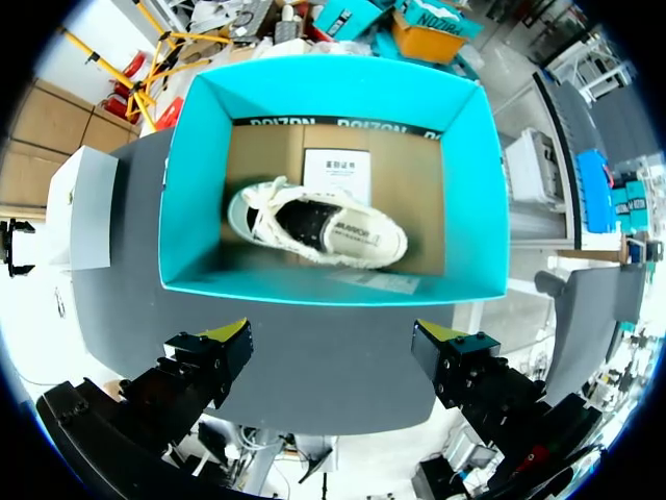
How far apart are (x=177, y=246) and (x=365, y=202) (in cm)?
28.1

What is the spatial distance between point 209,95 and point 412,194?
36.2 centimetres

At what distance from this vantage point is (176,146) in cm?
19.4

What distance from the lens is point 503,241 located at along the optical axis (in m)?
0.203

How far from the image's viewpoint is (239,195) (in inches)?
11.21

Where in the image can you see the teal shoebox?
[334,288]

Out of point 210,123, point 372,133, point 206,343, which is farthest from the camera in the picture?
point 372,133

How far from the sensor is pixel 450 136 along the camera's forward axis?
0.304 m

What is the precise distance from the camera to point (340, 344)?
0.350m

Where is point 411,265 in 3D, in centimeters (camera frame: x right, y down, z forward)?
(12.6, 2.9, 34.3)

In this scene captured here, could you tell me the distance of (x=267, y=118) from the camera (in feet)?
1.039

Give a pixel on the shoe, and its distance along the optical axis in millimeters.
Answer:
[317, 226], 262 millimeters

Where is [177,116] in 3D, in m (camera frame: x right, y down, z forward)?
(-1.072, -0.896, 1.015)

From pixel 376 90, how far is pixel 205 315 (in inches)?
18.43

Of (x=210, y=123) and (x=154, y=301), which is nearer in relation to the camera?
(x=210, y=123)

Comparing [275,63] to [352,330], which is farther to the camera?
[352,330]

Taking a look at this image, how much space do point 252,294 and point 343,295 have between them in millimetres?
86

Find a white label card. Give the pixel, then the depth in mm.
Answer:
[334,172], 344 mm

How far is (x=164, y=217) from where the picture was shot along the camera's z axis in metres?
0.192

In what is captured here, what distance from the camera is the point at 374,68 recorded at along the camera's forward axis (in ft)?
0.676
